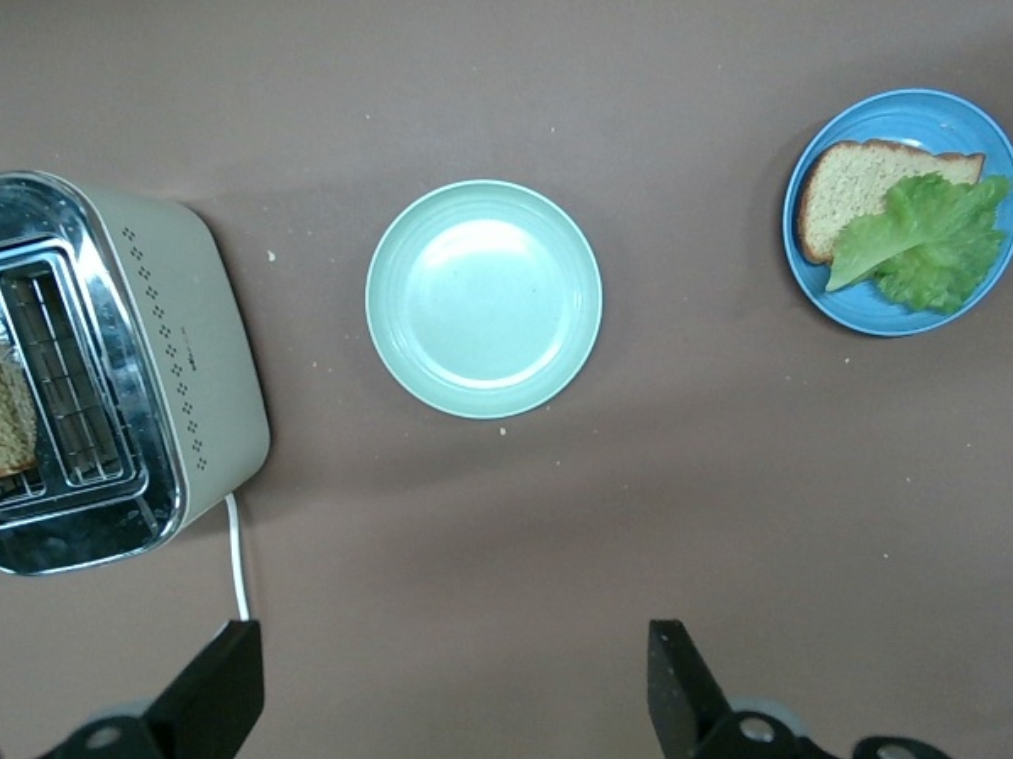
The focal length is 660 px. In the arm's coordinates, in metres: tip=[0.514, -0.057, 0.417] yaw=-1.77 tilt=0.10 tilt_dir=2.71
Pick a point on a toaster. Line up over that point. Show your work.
Toaster: at (100, 286)
Going straight down, the gripper lands at: (498, 366)
Error right in the image ~ -0.234 m
Error up in the image ~ 0.082 m
Image right, in the arm's axes = (cos(yaw), sin(yaw)) = (cos(-1.77), sin(-1.77)) = (-0.198, -0.980)
Image up, in the arm's axes = (-sin(yaw), cos(yaw)) = (0.980, -0.198)
Move = error right * image right + error up * image up = -0.234 * (-0.198, -0.980) + 0.082 * (0.980, -0.198) = (0.127, 0.213) m
New position = tip + move = (0.514, -0.057) + (0.127, 0.213) = (0.641, 0.156) m
Length of the move = sqrt(0.127**2 + 0.213**2) = 0.248 m
Lined up to begin with (within 0.02 m)? 0.248 >= 0.02, so no
